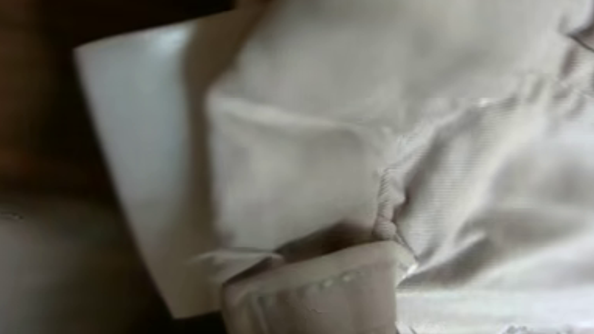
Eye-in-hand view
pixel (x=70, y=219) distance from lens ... 9.3 cm
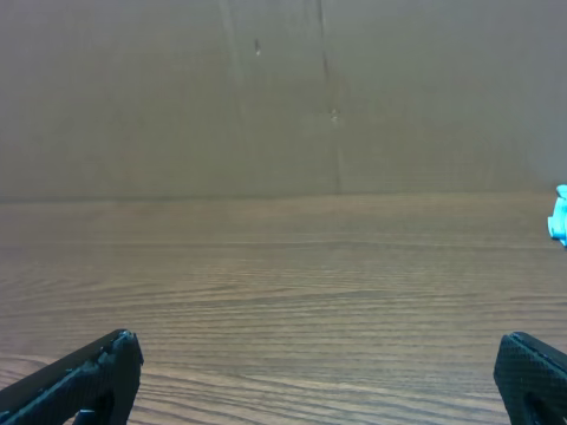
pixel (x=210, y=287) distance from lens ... 45.8 cm
